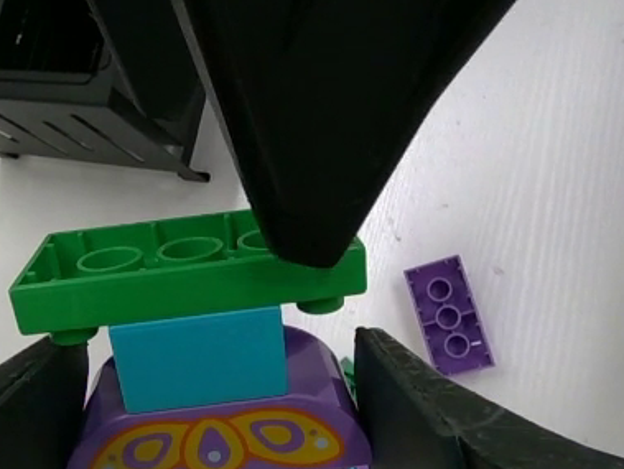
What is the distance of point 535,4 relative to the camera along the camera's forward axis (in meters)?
0.411

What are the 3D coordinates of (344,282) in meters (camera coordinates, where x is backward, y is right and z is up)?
(-0.118, 0.006, -0.009)

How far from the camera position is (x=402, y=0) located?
0.280 feet

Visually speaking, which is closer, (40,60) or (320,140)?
(320,140)

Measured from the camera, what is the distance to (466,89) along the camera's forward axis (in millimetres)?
410

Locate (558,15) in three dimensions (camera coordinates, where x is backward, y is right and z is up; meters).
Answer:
(-0.406, 0.145, 0.129)

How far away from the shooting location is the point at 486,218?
0.389 metres

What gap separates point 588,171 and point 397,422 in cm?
31.3

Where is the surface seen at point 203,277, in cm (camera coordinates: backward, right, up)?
(-11.4, -2.0, -0.8)

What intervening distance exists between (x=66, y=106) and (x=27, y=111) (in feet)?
0.130

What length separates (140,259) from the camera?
0.120m

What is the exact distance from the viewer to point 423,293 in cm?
36.8

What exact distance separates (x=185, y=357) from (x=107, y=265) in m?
0.025

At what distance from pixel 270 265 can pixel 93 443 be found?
0.164 feet

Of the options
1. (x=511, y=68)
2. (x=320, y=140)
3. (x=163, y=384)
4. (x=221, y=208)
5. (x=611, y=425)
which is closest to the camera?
(x=320, y=140)

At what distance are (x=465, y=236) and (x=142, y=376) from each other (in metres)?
0.298

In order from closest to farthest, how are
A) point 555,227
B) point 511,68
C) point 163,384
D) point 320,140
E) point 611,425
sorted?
1. point 320,140
2. point 163,384
3. point 611,425
4. point 555,227
5. point 511,68

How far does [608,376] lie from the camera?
35.5 centimetres

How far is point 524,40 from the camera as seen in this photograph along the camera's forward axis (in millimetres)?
408

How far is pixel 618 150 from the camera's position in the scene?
38.0 centimetres

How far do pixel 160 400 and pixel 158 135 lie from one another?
0.907ft

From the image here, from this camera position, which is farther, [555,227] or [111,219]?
[111,219]

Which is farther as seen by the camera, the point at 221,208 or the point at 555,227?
the point at 221,208
